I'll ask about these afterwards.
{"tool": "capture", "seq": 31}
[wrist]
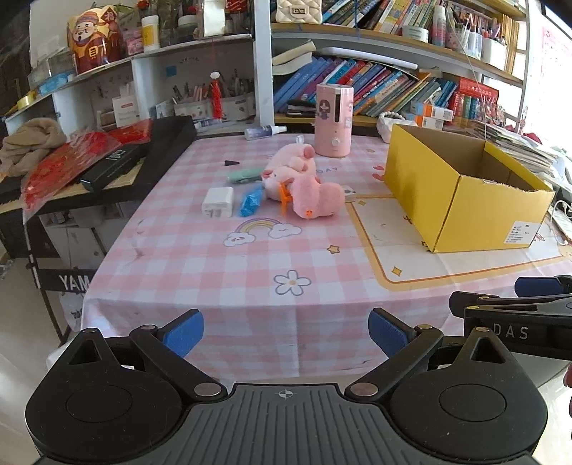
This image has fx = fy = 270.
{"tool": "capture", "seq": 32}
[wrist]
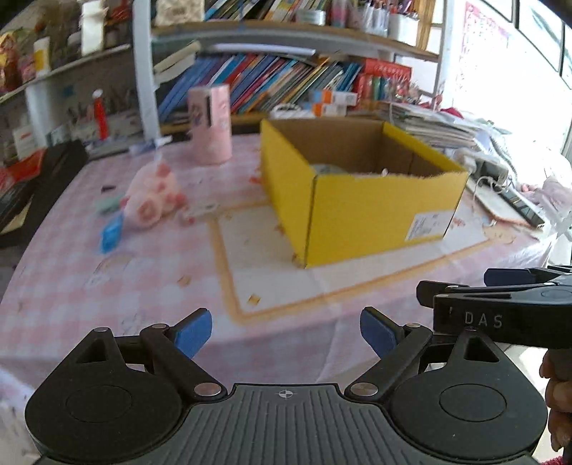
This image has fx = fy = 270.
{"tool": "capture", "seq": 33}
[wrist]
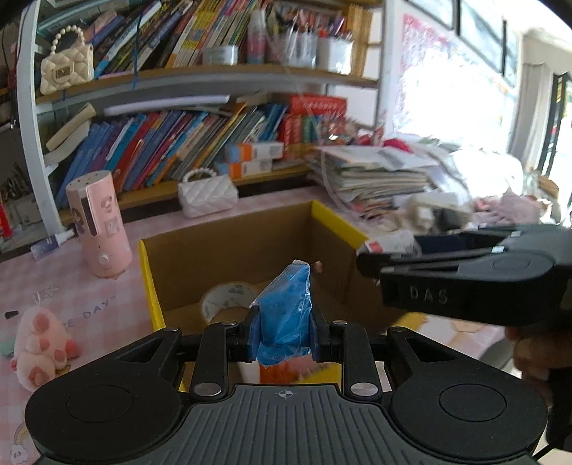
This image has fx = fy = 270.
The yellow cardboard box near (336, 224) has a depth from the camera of 13.4 inches.
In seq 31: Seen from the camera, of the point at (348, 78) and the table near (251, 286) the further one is the point at (348, 78).
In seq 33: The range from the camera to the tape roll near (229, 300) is 13.4 inches.
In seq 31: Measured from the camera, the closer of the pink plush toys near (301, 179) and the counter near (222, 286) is the counter.
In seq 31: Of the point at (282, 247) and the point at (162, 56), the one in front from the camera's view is the point at (282, 247).
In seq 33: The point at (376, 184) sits 23.5 inches from the camera.
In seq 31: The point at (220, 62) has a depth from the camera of 31.6 inches.
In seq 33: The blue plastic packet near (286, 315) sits 4.6 inches from the camera.
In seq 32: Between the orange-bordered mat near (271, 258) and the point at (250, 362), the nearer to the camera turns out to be the point at (250, 362).
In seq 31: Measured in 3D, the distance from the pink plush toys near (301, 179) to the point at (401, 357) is 12.4 inches.
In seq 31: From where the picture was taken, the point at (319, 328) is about 11.7 inches away.
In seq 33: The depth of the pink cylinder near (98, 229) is 13.2 inches.
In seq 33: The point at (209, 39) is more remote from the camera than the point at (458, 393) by 17.0 inches.
